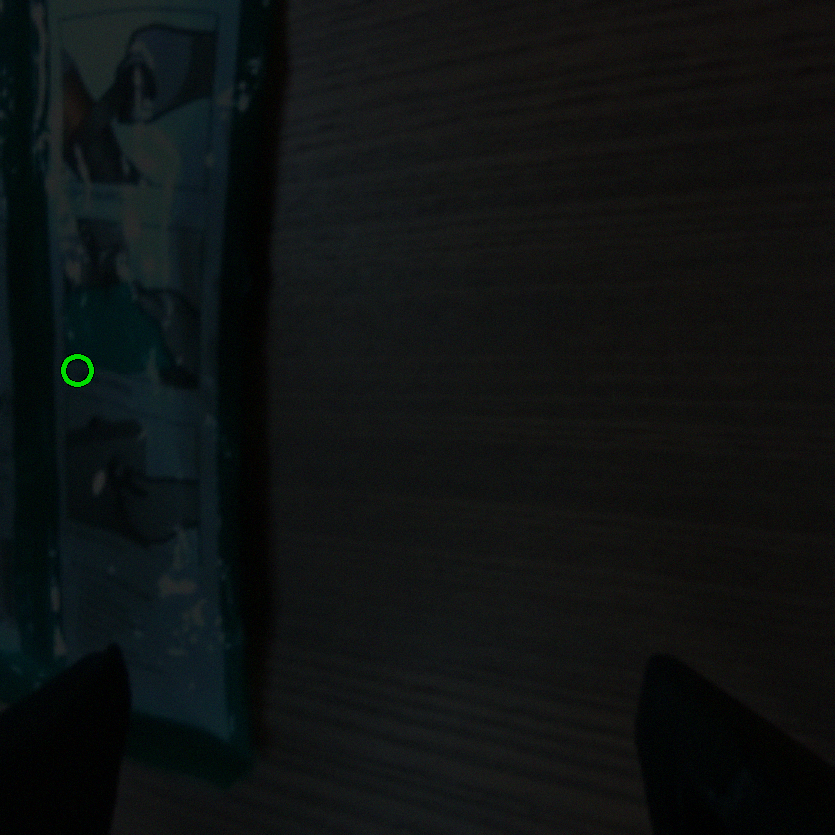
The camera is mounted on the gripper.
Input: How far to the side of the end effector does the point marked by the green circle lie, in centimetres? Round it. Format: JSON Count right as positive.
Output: {"right_cm": -8}
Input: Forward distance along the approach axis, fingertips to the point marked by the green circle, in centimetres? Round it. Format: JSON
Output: {"answer_cm": 12}
